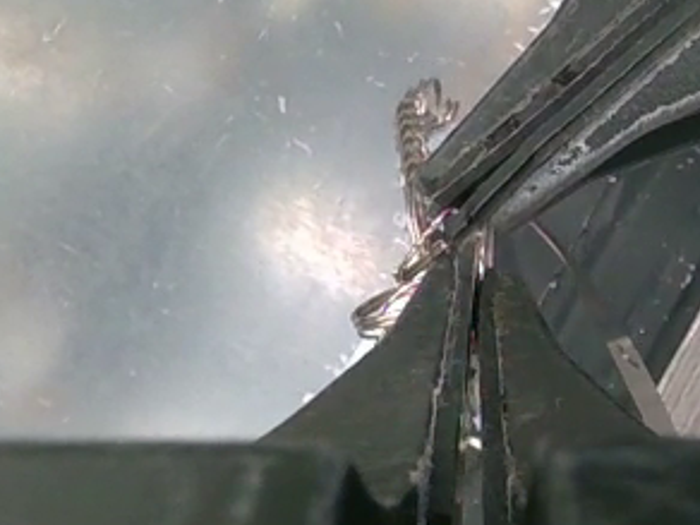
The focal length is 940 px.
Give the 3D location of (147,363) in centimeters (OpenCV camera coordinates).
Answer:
(-10.1, 5.0, 50.5)

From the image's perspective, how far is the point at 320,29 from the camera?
0.500 metres

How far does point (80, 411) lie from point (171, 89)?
0.172 meters

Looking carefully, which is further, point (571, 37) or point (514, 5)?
point (514, 5)

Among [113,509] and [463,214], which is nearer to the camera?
[113,509]

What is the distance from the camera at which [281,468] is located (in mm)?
36

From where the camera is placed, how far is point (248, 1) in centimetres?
50.9

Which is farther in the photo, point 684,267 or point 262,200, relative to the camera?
point 262,200

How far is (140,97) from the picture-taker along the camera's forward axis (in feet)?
1.697

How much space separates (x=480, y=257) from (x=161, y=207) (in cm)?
38.3

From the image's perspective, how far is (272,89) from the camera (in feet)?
1.648

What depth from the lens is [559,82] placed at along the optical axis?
14.4 cm

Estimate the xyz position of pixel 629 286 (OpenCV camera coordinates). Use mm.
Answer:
(139, 12, 458)

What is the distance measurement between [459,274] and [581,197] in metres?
0.346

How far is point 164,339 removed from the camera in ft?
1.655

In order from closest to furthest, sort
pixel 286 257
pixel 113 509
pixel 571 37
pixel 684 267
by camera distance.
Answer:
pixel 113 509 → pixel 571 37 → pixel 684 267 → pixel 286 257

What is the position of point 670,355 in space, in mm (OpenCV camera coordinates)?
(158, 47, 452)

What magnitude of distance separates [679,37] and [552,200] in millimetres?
35

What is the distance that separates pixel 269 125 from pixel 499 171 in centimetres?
35.7

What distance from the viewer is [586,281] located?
18.18 inches

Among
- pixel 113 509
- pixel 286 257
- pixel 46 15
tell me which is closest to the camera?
pixel 113 509

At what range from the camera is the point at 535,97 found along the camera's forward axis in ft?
0.480

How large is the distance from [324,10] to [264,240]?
12.6 centimetres
